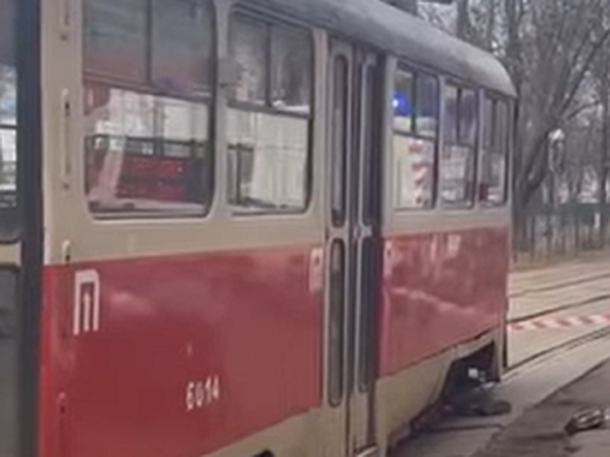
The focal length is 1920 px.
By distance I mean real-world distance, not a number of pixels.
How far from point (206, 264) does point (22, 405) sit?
1.77m

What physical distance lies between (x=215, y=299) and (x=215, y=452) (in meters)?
0.61

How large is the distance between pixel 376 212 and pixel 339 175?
0.93m

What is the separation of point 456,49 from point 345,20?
141 inches

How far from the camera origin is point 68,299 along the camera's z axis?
614 centimetres

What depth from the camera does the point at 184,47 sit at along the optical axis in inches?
291

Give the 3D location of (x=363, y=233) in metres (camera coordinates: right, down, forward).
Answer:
(0.32, 0.03, 10.53)

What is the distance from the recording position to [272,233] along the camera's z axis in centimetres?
852

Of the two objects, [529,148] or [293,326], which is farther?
[529,148]

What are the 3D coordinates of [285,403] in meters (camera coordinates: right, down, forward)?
(-0.09, 0.80, 8.76)

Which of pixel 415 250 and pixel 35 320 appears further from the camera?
pixel 415 250

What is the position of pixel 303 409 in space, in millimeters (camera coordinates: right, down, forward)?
(-8, 855, 9081)

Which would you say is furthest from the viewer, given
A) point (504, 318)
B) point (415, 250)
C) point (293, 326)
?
point (504, 318)

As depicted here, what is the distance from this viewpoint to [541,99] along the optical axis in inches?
2099

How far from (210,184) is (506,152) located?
8.48 m

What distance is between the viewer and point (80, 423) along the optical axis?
6220 millimetres

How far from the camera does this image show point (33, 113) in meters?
5.95

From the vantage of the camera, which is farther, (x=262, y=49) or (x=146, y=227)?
(x=262, y=49)

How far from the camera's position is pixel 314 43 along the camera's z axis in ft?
30.6

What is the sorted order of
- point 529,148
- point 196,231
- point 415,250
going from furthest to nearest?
point 529,148, point 415,250, point 196,231

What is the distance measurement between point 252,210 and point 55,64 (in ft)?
7.52

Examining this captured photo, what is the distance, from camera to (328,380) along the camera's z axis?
9651 mm

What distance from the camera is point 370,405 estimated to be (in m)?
10.7
